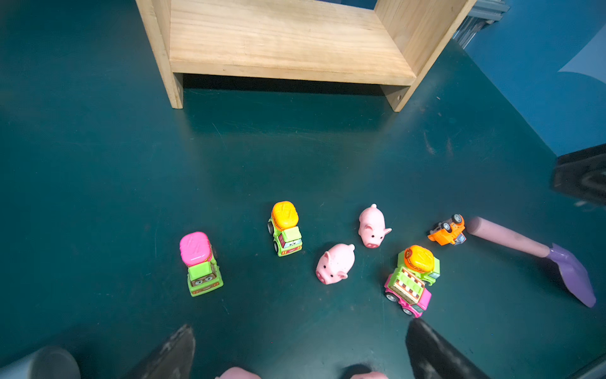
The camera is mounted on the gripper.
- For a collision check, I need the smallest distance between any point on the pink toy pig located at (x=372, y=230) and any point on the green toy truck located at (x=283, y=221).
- approx. 79 millimetres
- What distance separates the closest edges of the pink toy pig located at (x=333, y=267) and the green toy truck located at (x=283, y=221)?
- approx. 24 millimetres
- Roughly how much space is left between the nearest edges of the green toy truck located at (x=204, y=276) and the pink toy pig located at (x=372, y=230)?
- approx. 168 millimetres
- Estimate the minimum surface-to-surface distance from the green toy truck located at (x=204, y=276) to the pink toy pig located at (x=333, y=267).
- approx. 98 millimetres
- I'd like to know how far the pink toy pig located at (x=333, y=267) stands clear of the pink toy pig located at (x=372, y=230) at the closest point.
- approx. 28 millimetres
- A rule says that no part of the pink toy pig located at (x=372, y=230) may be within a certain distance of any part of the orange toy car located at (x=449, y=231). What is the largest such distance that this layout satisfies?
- approx. 77 millimetres
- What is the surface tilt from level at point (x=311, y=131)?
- approx. 0°
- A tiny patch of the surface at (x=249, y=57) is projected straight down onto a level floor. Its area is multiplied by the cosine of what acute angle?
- approx. 2°
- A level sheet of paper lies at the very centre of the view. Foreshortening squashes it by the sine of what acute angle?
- approx. 55°
